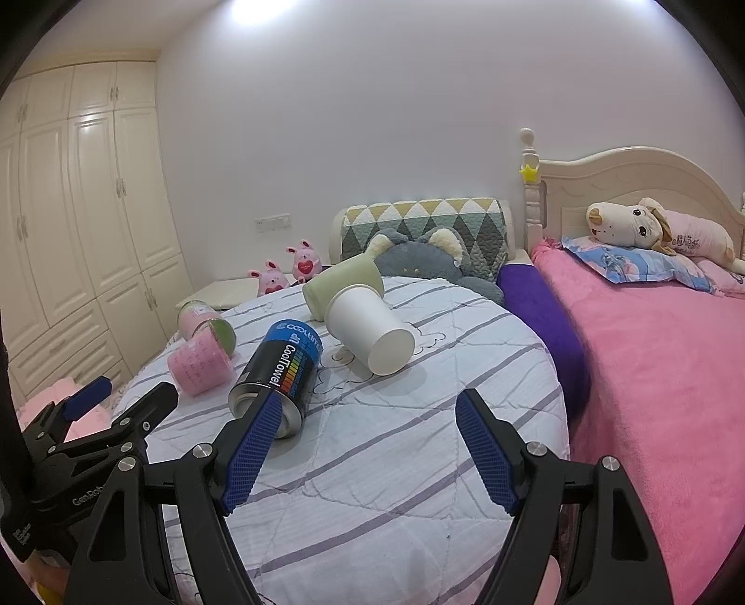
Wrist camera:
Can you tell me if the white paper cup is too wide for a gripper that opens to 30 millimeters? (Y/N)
Y.
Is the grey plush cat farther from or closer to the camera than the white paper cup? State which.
farther
